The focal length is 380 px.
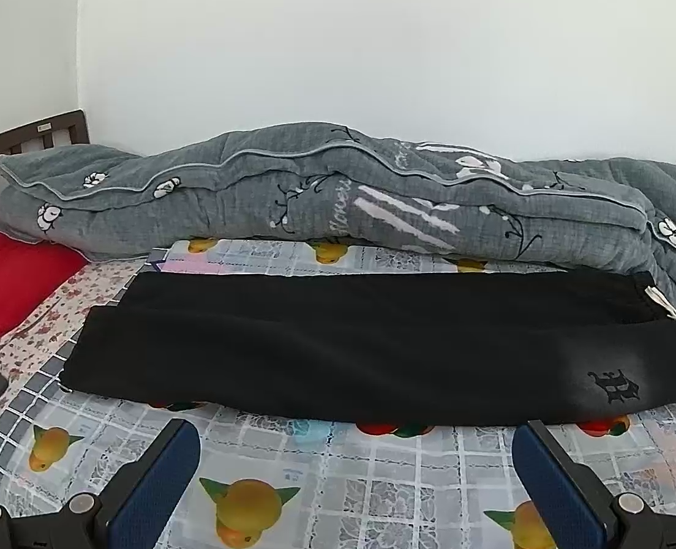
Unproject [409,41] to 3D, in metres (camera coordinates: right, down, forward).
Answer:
(0.155, -0.547, 0.745)

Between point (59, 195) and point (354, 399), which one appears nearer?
point (354, 399)

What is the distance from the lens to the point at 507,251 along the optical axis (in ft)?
1.946

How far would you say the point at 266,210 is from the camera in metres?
0.682

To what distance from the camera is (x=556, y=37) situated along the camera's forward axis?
66.3cm

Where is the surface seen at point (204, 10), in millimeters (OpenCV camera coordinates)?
(-354, -700, 766)

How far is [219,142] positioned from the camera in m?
0.735

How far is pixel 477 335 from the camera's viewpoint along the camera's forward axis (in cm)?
43.6

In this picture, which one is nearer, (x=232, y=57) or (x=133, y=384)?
(x=133, y=384)

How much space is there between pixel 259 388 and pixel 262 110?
0.743 metres

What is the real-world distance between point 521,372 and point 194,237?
2.048ft

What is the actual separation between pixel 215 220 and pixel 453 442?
0.588 metres

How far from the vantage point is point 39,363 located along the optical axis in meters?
0.407

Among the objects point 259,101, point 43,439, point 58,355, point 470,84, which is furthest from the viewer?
point 259,101

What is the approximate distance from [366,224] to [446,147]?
27.2 centimetres

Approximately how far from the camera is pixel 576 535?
0.190 feet

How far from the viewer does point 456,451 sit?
1.012ft

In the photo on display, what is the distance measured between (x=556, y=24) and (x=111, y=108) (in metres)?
1.227

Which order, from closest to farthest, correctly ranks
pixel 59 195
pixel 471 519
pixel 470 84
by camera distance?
pixel 471 519, pixel 59 195, pixel 470 84

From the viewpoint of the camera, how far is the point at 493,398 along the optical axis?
34.8cm

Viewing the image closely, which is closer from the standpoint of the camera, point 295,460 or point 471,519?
point 471,519

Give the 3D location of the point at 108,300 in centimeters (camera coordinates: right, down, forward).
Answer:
(-40.0, 3.5, 56.8)

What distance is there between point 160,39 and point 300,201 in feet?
2.279
